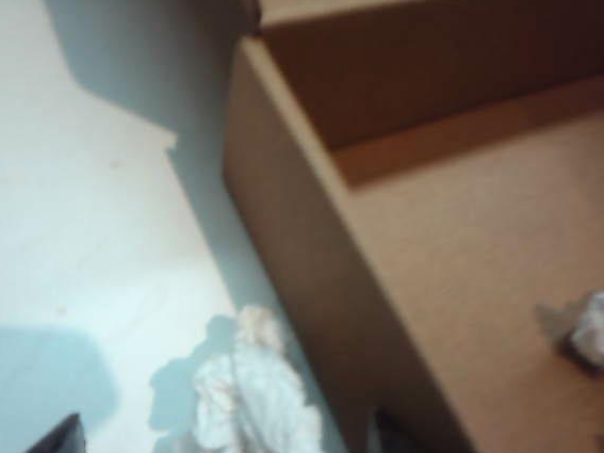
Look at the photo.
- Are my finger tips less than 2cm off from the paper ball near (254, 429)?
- yes
